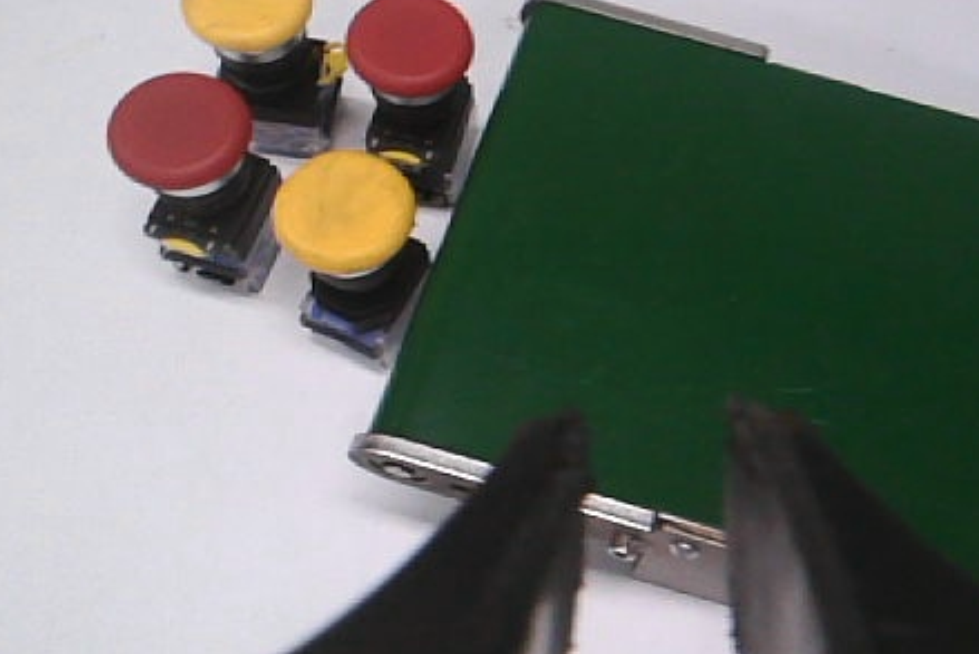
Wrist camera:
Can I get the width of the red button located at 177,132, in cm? 4 cm.
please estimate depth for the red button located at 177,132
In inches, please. 12 in.
